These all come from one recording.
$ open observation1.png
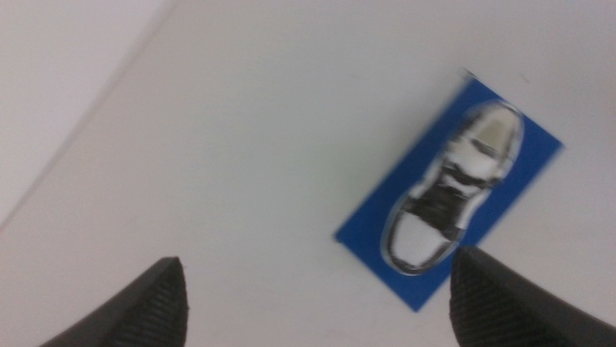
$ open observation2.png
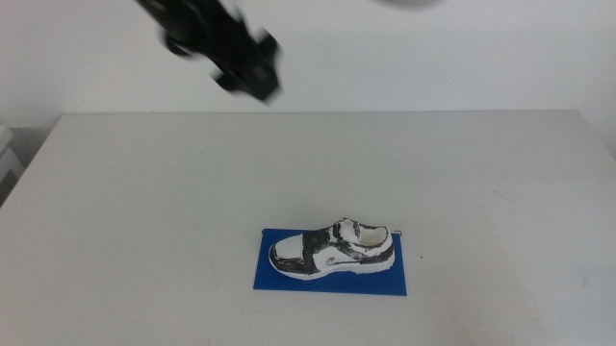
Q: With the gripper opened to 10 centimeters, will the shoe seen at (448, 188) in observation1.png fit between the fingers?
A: Yes
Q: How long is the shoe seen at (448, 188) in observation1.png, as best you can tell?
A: About 15.5 centimeters.
